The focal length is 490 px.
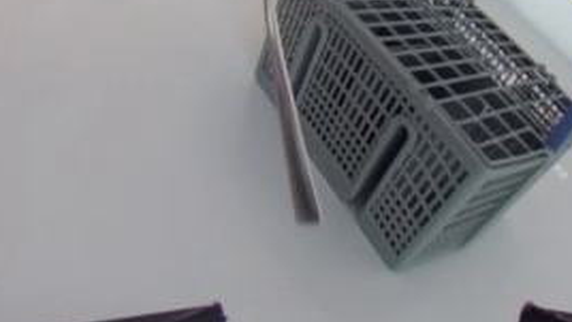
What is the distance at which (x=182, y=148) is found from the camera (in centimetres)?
34.7

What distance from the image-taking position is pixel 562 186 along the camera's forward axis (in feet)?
1.451

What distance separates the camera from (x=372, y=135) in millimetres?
309

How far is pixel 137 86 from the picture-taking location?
0.375 metres

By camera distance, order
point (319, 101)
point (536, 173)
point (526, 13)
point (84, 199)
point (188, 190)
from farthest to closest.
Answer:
point (526, 13), point (319, 101), point (188, 190), point (84, 199), point (536, 173)

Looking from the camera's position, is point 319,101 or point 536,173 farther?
point 319,101

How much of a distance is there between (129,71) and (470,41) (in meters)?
0.267

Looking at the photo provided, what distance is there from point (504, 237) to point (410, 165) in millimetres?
150

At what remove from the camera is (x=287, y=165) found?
1.157 ft

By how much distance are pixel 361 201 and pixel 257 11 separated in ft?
0.820

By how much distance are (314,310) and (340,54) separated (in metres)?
0.166

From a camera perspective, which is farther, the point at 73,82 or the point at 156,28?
the point at 156,28

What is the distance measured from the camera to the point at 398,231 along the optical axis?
0.997 ft

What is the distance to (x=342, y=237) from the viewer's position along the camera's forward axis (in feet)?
1.086

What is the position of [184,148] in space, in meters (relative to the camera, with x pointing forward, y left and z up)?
(0.348, 0.074, 0.010)

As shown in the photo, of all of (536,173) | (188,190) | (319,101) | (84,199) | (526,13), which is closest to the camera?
(536,173)

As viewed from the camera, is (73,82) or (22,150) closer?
(22,150)

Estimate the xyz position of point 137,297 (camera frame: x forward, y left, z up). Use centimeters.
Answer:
(26.5, 8.8, -7.7)

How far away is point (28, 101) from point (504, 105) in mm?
339

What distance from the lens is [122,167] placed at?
0.322 metres

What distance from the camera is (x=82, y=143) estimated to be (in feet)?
1.067

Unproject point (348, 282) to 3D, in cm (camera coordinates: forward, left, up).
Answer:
(30.8, -4.0, -7.9)

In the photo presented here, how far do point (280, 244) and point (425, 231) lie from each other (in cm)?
9.4
